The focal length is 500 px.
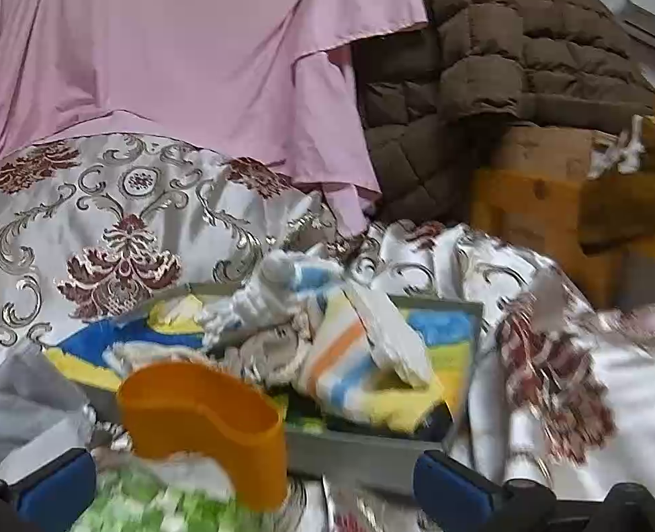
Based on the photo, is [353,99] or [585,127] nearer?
[585,127]

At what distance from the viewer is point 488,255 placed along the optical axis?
0.523 m

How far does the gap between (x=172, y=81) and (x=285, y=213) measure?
51.3cm

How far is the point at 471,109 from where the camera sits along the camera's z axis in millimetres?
623

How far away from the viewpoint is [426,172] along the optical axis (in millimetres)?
753

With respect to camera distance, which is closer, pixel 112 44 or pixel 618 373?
pixel 618 373

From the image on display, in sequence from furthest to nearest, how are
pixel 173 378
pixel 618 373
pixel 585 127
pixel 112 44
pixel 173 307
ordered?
pixel 112 44
pixel 585 127
pixel 173 307
pixel 618 373
pixel 173 378

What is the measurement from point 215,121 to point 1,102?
489 millimetres

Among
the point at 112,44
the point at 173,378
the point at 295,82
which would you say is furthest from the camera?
the point at 112,44

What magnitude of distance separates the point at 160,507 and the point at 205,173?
558 millimetres

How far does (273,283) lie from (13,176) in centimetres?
53.6

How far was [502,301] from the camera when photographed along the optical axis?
0.482 metres

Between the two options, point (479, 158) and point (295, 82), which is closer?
point (479, 158)

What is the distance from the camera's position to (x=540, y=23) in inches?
28.40

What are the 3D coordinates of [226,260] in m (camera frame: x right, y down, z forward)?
(-0.126, -0.008, 0.621)

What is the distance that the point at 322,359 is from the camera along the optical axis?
33.9 centimetres

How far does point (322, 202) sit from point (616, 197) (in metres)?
0.456

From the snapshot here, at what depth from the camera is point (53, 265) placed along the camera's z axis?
0.556 metres

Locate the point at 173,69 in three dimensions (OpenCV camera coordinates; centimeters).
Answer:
(-31.5, -43.5, 98.7)

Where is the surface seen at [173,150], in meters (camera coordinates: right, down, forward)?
(-0.237, -0.188, 0.752)

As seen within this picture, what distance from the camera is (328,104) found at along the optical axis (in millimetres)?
783

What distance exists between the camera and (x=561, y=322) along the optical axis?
1.339 feet

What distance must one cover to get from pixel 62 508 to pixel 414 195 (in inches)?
28.51
